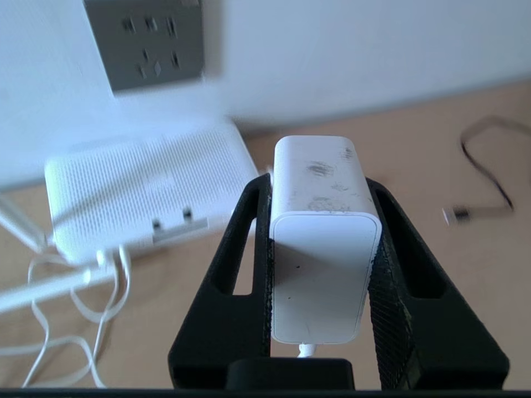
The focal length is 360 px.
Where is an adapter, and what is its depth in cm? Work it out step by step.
Pixel: (324, 244)
Endpoints: (273, 241), (379, 241)
Apparent size = 379 - 273 = 106 px
True size ~ 3.0 cm
Distance from the camera = focal length * true size / apparent size = 360 * 3.0 / 106 = 10.2 cm
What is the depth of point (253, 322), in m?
0.077
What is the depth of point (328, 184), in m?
0.110
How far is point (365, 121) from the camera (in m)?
0.518
